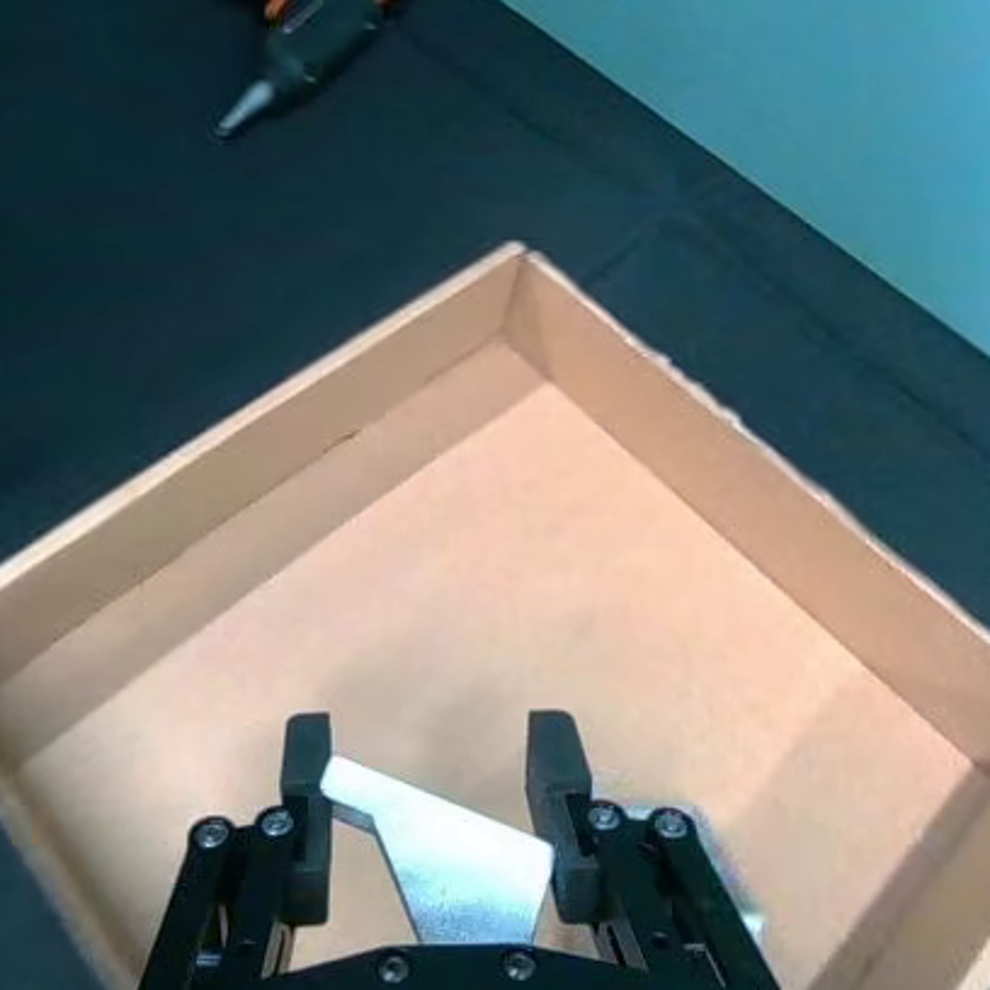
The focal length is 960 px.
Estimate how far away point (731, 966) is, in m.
0.111
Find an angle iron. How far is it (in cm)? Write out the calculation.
Position in the image: (423, 857)
Edges: (405, 909), (450, 801)
Span in pixels = sqrt((450 - 405)**2 + (909 - 801)**2) = 117 px
Physical span ~ 1.6 cm
Distance from the camera = focal length * physical span / span in pixels = 960 * 1.6 / 117 = 13.1 cm
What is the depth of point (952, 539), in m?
0.294
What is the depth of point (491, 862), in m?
0.139
